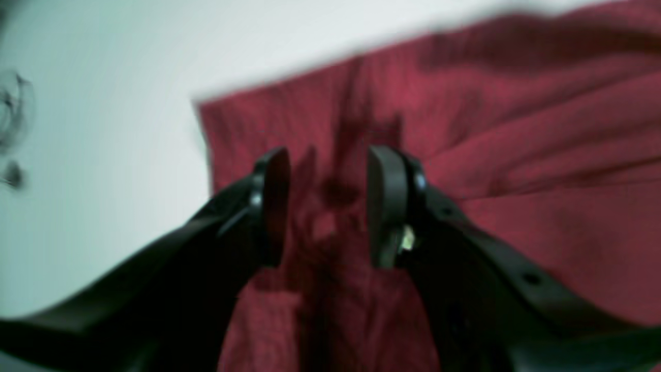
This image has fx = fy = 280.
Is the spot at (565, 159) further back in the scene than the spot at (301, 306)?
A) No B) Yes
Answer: A)
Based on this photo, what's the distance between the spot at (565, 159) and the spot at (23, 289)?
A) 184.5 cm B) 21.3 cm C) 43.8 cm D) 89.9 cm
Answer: C)
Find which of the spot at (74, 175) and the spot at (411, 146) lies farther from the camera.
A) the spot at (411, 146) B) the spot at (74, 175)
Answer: B)
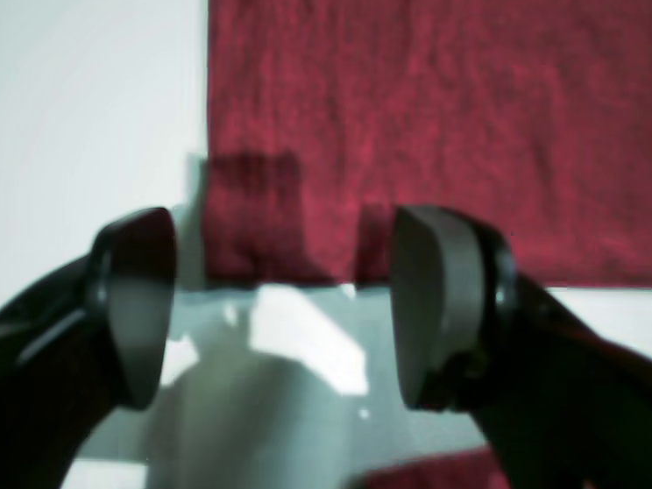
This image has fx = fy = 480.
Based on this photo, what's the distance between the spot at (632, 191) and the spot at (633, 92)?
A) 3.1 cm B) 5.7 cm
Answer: A)
